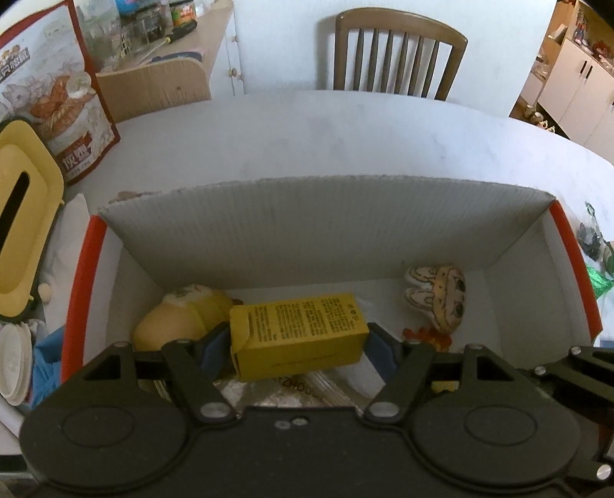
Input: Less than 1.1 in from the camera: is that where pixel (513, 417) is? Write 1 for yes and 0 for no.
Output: 0
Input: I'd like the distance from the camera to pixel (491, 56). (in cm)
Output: 67.9
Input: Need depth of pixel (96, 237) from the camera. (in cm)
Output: 11.6
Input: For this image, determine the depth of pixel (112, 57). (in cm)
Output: 33.8
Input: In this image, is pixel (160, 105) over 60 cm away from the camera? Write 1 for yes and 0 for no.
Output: 0
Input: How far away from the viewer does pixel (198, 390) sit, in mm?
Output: 66
